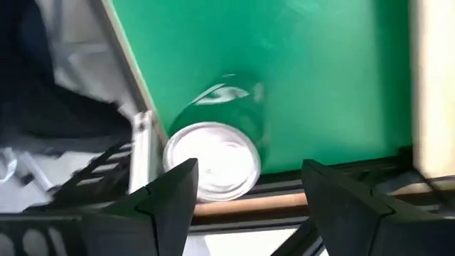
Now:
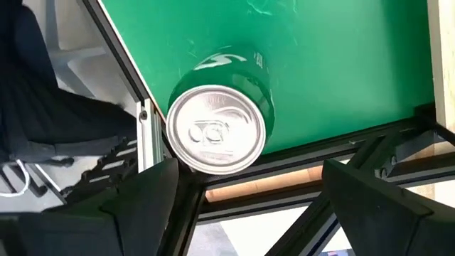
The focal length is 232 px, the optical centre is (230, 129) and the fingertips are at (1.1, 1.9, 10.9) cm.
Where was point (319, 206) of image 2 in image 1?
[306, 230]
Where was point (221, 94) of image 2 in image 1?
[222, 130]
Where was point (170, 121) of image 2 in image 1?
[169, 150]
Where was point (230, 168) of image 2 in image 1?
[224, 195]
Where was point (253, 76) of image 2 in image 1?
[252, 112]
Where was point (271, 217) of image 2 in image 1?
[258, 236]
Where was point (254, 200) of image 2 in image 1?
[243, 218]
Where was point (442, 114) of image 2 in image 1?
[417, 158]
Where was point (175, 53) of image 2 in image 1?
[181, 72]
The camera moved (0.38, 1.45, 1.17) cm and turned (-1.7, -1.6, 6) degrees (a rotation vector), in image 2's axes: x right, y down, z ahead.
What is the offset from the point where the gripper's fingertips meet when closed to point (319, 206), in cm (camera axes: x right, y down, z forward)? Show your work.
Same point in image 1: (306, 230)
Lens distortion: small, but the shift is too small to rely on once the turn is undone
Depth by eye ≈ 19.2 cm
Right of the camera = (x - centre x) * depth / focal length = (319 - 230) * 19.2 / 232 = 7.4 cm
Down from the camera = (y - centre y) * depth / focal length = (206 - 129) * 19.2 / 232 = 6.4 cm
From the fingertips = (right, down, depth) - fingertips = (7.4, 6.4, 19.2) - (1.1, 1.9, 10.9) = (6.3, 4.5, 8.3) cm
Between the fingers? no
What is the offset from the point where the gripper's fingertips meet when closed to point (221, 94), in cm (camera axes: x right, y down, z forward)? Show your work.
Same point in image 1: (222, 130)
Lens distortion: small
With the camera's turn undone = (222, 130) rotated by (1.7, 1.6, -6) degrees = (228, 124)
Disparity in y = 124 - 94 = 30 px
Pixels from centre = 124 - 129 = -5 px
Depth = (focal length * move down - pixels from centre * move ahead) / disparity = (232 * 1.45 - (-5) * 1.17) / 30 = (336.4 - (-5.85)) / 30 = 342.25 / 30 = 11.4 cm
Right of the camera = (x - centre x) * depth / focal length = (221 - 230) * 11.4 / 232 = -0.4 cm
Down from the camera = (y - centre y) * depth / focal length = (94 - 129) * 11.4 / 232 = -1.7 cm
From the fingertips = (right, down, depth) - fingertips = (-0.4, -1.7, 11.4) - (1.1, 1.9, 10.9) = (-1.5, -3.6, 0.5) cm
Between the fingers? no
